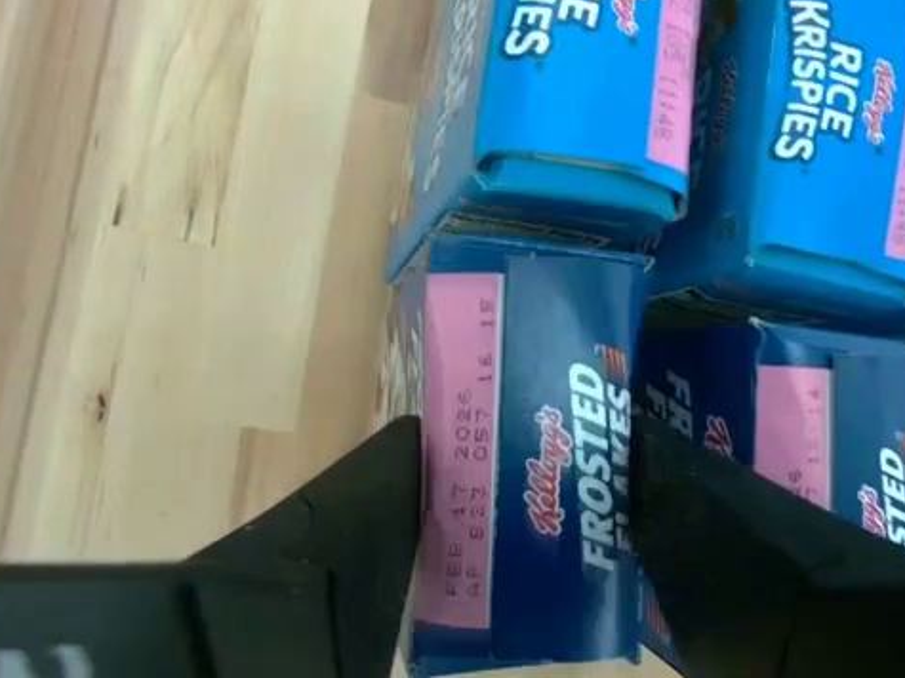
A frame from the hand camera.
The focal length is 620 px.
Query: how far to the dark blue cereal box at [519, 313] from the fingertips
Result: The gap is 0.025 meters.
